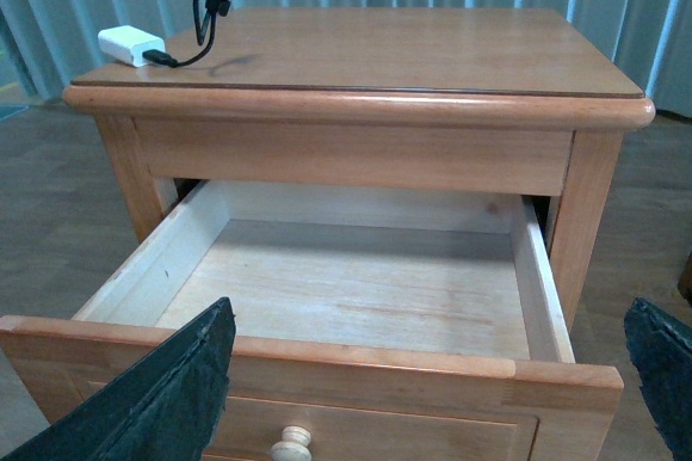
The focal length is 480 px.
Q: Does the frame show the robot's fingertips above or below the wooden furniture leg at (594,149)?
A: below
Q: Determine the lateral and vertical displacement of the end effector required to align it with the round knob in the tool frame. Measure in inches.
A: 2.5 in left, 8.1 in down
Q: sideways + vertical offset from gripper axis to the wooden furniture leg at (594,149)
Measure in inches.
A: 6.4 in right, 3.3 in down
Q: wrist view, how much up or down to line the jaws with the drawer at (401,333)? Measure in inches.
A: 9.5 in down
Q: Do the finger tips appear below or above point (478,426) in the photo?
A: above
